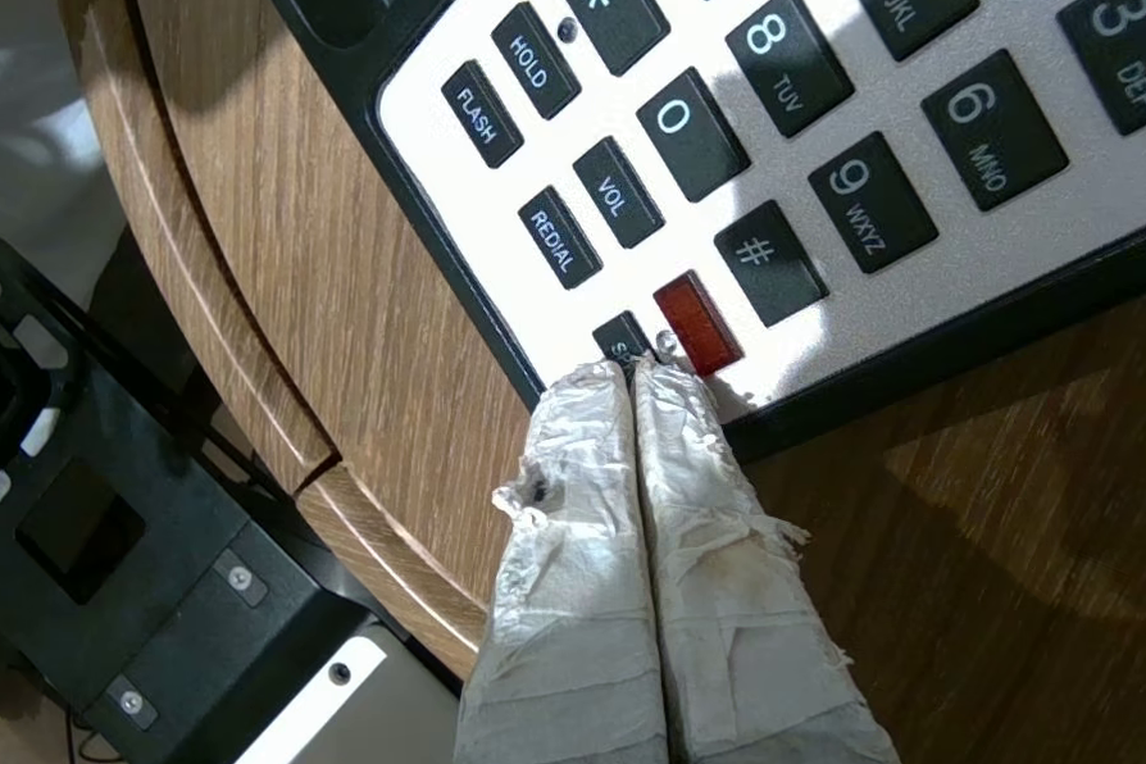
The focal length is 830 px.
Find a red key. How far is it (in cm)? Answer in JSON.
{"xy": [696, 323], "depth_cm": 12.2}
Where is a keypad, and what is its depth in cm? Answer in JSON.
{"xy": [886, 100], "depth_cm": 9.7}
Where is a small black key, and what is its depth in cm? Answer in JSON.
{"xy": [619, 340], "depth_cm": 12.9}
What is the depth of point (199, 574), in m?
0.407
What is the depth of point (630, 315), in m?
0.128
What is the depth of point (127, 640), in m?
0.415
